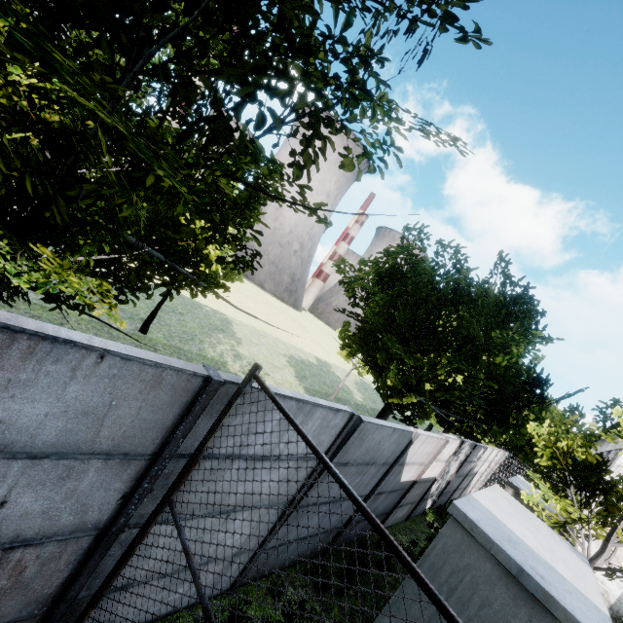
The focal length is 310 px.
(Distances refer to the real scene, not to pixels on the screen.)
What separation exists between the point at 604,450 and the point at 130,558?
34.1m

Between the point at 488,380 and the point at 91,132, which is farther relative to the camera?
the point at 488,380

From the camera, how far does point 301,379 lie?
21125 millimetres

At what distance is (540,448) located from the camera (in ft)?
29.3

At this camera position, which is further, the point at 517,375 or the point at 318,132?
the point at 517,375

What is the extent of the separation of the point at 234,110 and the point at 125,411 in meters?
2.91

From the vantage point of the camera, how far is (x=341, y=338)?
68.1 feet

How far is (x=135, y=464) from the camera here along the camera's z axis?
2885mm

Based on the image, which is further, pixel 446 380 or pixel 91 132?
pixel 446 380

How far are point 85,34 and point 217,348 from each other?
13.3 m

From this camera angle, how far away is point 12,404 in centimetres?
205

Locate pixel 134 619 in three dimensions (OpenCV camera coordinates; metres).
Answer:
(-2.26, 3.93, 3.98)

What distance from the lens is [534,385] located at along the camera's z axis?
9.35 meters

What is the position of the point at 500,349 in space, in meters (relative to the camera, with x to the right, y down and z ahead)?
(6.52, 1.33, 10.73)

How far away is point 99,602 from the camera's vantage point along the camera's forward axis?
3.16 meters

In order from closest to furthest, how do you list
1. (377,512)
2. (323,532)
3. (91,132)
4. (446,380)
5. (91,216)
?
(91,132) → (91,216) → (323,532) → (377,512) → (446,380)

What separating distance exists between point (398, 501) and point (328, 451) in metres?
6.04

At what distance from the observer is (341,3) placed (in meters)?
2.32

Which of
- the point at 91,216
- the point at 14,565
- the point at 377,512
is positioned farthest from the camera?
the point at 377,512

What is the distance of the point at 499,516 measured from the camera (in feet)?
19.7

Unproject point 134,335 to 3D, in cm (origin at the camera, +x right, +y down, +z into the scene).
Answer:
(-662, 89, 1168)

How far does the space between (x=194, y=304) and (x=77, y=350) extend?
20.3 metres

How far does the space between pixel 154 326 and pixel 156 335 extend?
2.89 ft
